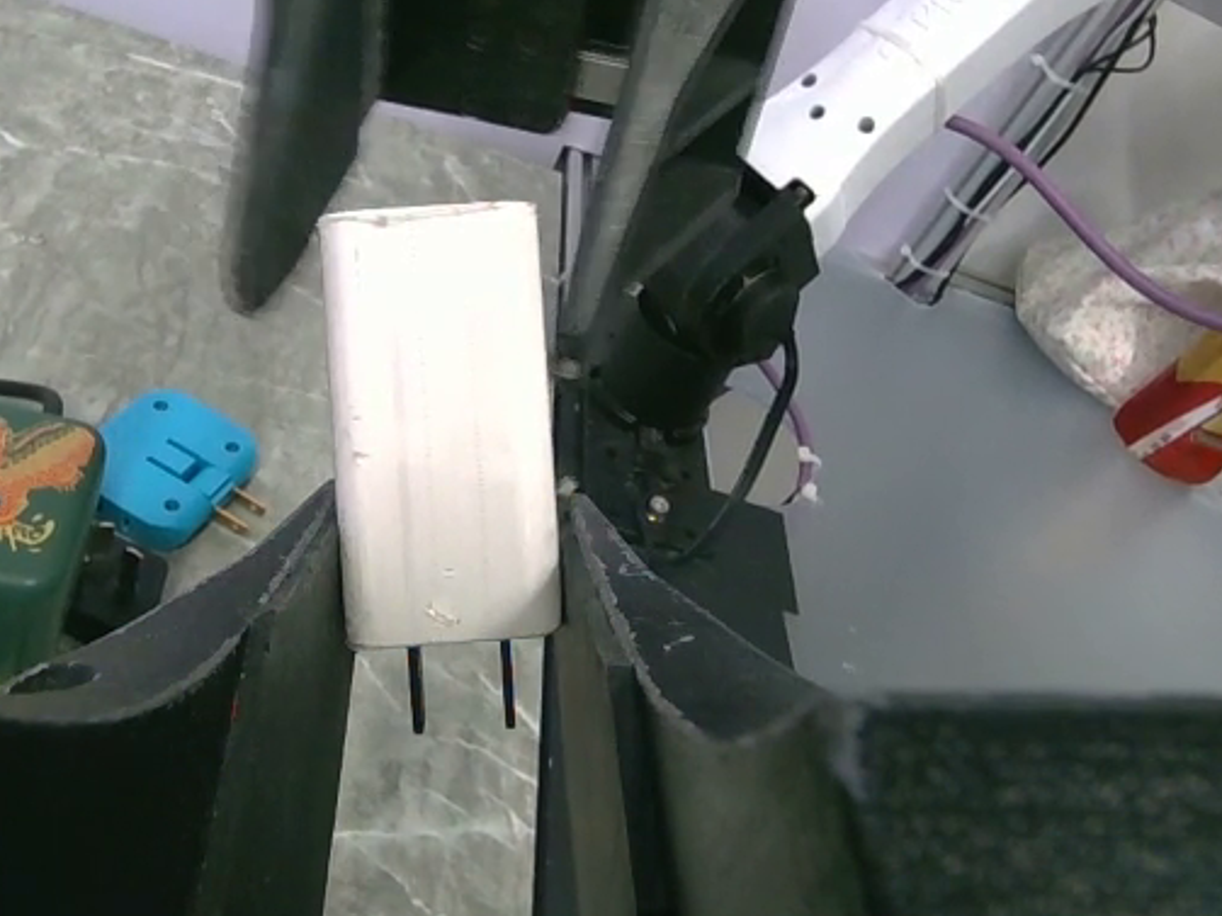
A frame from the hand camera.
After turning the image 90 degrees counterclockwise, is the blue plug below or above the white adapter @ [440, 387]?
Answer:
below
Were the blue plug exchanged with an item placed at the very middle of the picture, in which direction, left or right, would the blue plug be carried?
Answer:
right
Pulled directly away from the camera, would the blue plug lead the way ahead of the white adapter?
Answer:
yes
